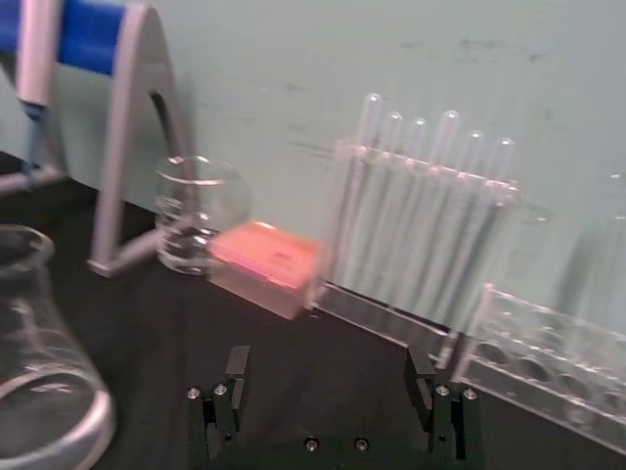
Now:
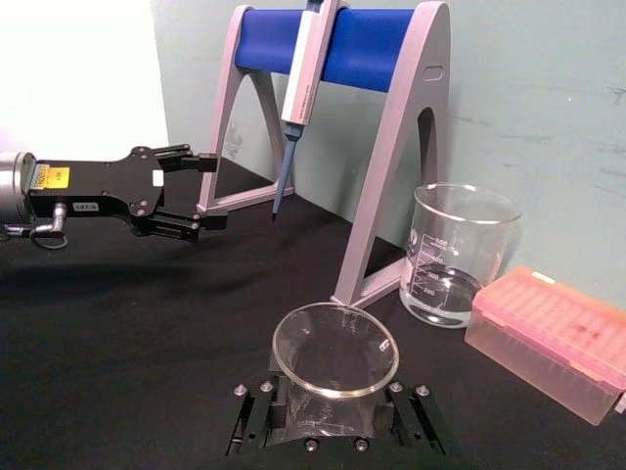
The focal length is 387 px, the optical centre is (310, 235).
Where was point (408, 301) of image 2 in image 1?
[166, 258]
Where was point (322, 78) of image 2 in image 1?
[60, 61]
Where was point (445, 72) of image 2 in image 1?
[166, 65]
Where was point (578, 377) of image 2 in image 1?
[275, 288]
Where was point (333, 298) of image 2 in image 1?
[88, 261]
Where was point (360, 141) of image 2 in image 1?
hidden
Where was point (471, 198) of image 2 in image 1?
[206, 167]
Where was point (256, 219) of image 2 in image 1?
[18, 204]
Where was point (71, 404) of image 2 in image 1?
out of view
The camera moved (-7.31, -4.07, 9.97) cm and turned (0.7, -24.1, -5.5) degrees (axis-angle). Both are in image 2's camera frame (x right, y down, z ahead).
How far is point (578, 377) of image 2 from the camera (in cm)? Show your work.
Same point in image 1: (275, 288)
Lens distortion: small
With the camera's turn undone = (275, 288) rotated by (-0.7, 24.1, 5.5) degrees = (437, 300)
Shift in x = 437 − 578 = -141 px
Pixels from centre = 437 − 310 = 127 px
Depth = (focal length × move right − pixels from centre × move ahead) / shift = (387 × (-7.31) − 127 × 9.97) / (-141) = (-2828.97 − 1266.19) / (-141) = -4095.16 / (-141) = 29.0 cm
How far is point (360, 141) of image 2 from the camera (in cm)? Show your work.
Same point in image 1: hidden, so can't triangulate
Depth by eye ≈ 52.1 cm
